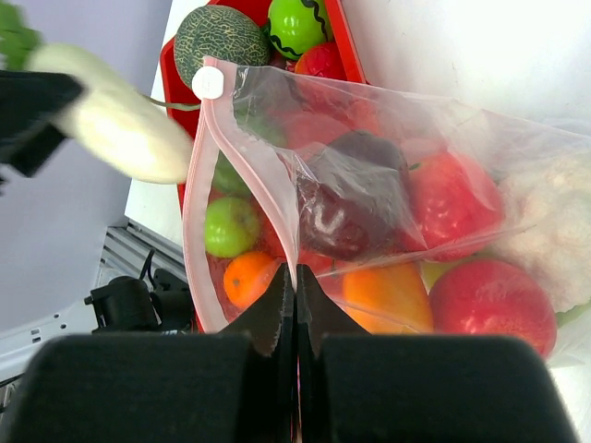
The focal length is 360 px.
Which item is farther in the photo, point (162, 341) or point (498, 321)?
point (498, 321)

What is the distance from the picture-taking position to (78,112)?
0.22 m

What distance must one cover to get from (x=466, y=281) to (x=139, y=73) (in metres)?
0.73

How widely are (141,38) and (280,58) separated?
0.42 metres

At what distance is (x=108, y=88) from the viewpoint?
23.0 cm

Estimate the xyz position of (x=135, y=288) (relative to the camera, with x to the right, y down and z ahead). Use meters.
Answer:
(-0.223, 0.086, 0.490)

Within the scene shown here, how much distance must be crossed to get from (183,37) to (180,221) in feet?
0.98

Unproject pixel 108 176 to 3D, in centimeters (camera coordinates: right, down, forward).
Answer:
(-39.0, -10.0, 73.4)

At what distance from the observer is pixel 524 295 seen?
0.797 feet

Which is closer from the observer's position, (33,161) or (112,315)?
(33,161)

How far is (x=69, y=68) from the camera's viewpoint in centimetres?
22.4

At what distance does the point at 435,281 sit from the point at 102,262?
2.384 ft

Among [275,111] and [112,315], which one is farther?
[112,315]

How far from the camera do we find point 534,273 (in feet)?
0.91

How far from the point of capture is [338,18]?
363 mm

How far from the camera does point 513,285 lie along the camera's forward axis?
9.75 inches

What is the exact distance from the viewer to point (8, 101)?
20.2cm
